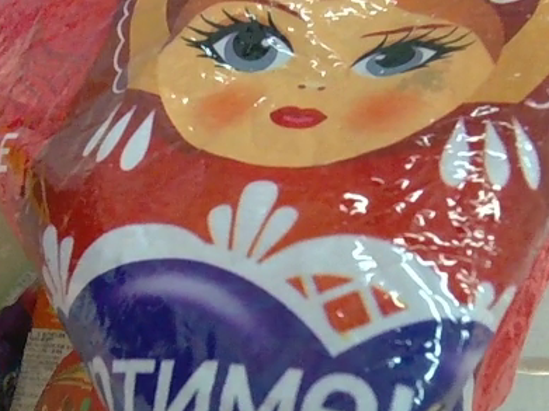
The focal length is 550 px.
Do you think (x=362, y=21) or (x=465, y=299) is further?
(x=362, y=21)

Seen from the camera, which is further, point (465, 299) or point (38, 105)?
point (38, 105)

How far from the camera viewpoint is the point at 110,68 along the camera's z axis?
0.084 meters

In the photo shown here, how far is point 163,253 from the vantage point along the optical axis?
2.42 inches

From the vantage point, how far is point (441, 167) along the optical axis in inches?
2.54

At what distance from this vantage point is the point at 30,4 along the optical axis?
102 millimetres

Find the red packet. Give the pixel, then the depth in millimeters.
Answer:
(319,264), 57 millimeters

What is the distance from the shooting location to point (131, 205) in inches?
2.62

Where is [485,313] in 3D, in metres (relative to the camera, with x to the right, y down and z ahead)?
(0.022, 0.011, 0.056)

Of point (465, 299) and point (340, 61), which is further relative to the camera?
point (340, 61)

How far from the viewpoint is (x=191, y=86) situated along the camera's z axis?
3.02 inches

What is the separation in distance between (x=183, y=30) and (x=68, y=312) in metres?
0.044

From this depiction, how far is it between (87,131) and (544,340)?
0.450 meters

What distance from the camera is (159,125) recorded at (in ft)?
0.240

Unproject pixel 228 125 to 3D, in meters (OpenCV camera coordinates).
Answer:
(-0.006, -0.010, 0.071)

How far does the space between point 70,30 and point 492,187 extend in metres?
0.071

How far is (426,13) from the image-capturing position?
0.083m

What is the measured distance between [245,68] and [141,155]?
1.9 centimetres
